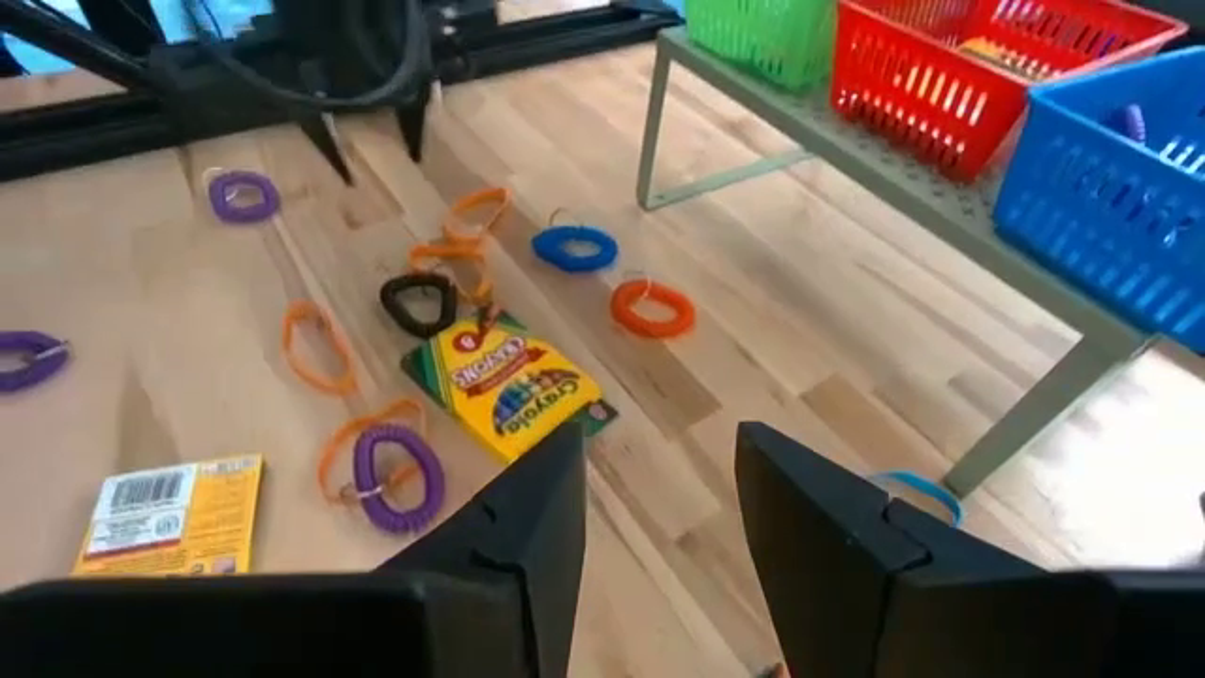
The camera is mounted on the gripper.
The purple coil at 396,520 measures 43 millimetres across.
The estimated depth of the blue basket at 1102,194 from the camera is 222 millimetres.
